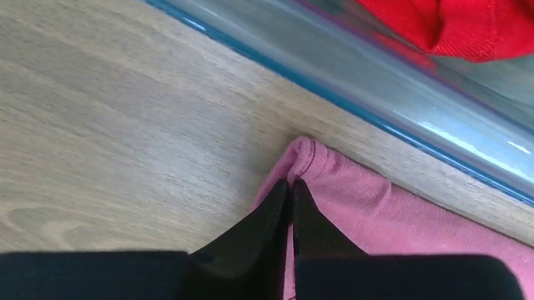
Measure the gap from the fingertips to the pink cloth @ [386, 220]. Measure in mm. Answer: 45 millimetres.
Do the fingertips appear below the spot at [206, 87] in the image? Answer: Yes.
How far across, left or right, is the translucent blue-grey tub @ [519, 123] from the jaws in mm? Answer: Right 94 millimetres.
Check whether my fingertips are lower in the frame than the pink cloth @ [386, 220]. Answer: No.
